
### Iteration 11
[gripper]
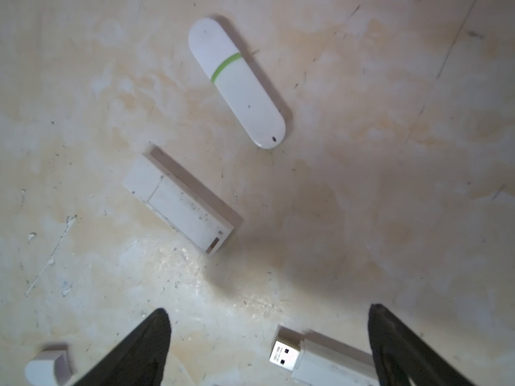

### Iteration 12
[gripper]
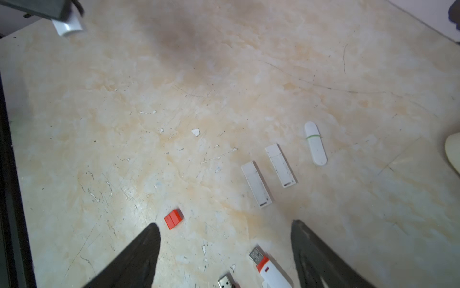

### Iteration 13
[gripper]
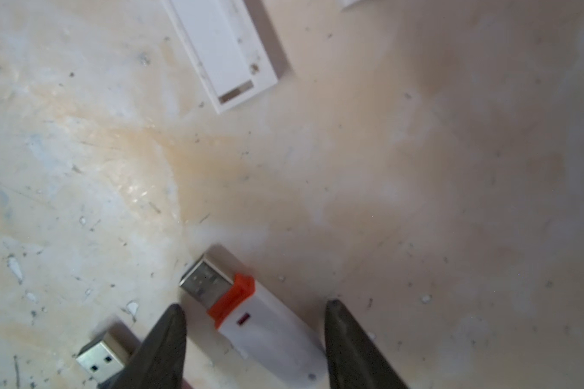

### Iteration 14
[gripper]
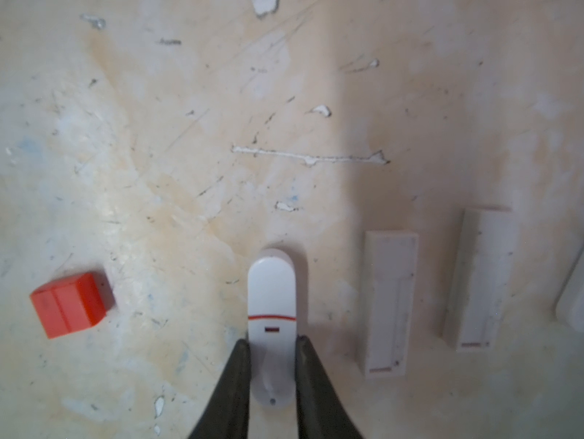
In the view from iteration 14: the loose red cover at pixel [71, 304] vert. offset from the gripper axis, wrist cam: 25 mm up
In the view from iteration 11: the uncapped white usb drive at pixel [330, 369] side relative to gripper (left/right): Right
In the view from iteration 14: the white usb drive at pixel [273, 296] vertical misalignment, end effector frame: 24 mm up
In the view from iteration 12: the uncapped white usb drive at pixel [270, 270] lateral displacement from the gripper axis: 51 mm to the right
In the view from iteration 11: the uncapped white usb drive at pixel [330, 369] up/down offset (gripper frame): 34 mm down
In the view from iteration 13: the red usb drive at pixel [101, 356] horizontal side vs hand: Left
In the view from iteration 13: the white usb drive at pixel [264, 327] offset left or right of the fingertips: 3 mm to the right
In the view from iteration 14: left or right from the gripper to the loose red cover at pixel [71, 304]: Left
